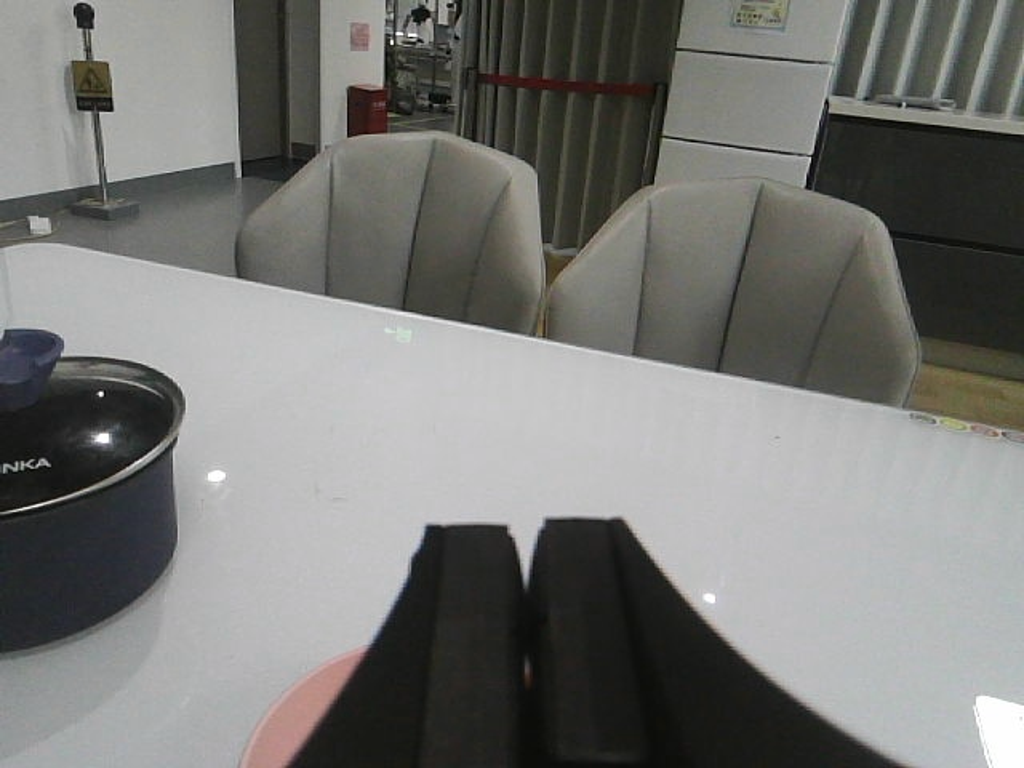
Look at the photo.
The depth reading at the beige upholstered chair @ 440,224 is 117.6cm.
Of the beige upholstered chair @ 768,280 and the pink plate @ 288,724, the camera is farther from the beige upholstered chair.
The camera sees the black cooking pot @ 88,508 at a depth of 39.7cm.
